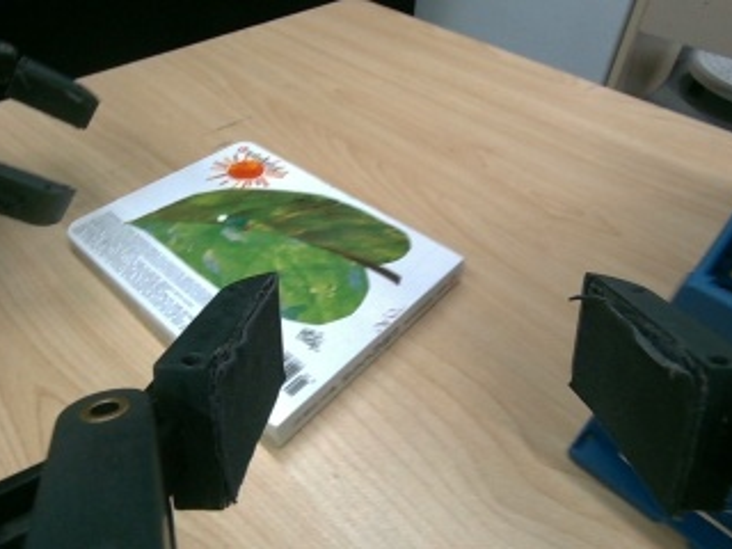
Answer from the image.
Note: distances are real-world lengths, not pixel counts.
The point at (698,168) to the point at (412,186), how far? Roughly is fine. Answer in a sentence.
The distance from the point at (698,168) to the point at (412,186) is 21 cm.
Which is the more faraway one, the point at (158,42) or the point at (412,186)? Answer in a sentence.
Of the point at (158,42) and the point at (412,186), the camera is farther from the point at (158,42).
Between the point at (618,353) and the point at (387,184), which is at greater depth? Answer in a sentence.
In this photo, of the point at (618,353) and the point at (387,184), the more distant one is the point at (387,184).
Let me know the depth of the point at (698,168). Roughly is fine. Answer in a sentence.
Along the camera's viewing axis, the point at (698,168) is 35 cm out.
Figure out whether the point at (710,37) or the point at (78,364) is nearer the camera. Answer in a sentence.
Between the point at (78,364) and the point at (710,37), the lens is nearest to the point at (78,364).
